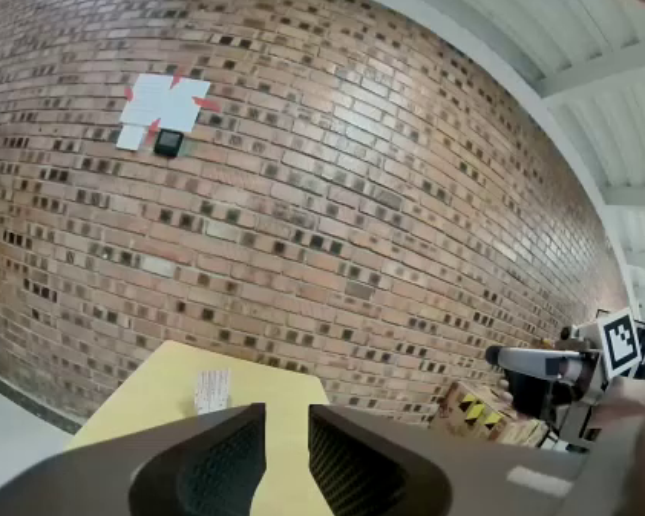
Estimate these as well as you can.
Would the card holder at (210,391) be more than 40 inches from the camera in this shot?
No.

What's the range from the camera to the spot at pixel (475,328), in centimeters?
109 centimeters.

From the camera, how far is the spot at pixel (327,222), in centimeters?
83 centimeters.

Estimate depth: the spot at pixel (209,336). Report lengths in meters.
0.74 meters.

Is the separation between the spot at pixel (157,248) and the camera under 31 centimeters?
No.

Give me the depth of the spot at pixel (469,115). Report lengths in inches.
39 inches.

